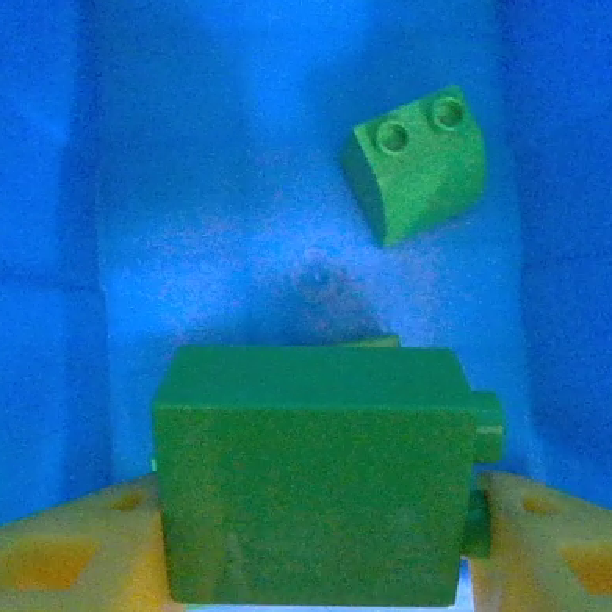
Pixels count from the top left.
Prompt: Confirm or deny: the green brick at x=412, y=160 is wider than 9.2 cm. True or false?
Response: false

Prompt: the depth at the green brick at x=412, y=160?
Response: approx. 16.0 cm

